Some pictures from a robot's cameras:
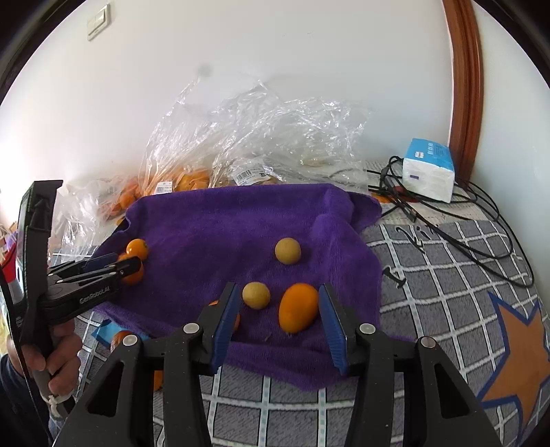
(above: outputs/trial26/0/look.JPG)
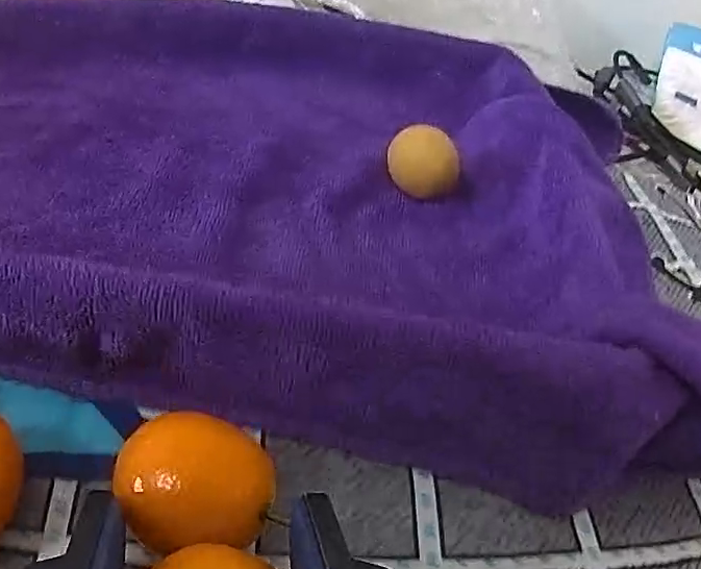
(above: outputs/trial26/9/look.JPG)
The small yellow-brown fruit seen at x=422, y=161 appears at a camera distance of 0.224 m.
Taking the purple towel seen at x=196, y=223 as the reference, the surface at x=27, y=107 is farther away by 0.048 m.
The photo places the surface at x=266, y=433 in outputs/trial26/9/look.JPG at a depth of 0.151 m.
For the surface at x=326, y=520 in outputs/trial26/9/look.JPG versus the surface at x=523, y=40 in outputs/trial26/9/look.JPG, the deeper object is the surface at x=523, y=40 in outputs/trial26/9/look.JPG.
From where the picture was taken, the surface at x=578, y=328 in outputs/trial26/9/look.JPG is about 0.159 m away.
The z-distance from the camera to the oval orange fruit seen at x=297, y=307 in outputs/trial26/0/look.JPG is 0.153 m.
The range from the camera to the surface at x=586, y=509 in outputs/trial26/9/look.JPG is 0.152 m.
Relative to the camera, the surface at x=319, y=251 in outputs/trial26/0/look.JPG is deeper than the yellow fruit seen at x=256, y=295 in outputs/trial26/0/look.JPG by 0.035 m.
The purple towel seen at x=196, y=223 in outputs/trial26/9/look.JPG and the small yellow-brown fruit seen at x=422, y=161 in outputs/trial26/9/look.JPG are 0.082 m apart.
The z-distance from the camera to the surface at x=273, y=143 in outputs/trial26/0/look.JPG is 0.329 m.
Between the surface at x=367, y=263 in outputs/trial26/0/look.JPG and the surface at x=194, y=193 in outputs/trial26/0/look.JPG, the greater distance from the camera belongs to the surface at x=194, y=193 in outputs/trial26/0/look.JPG.
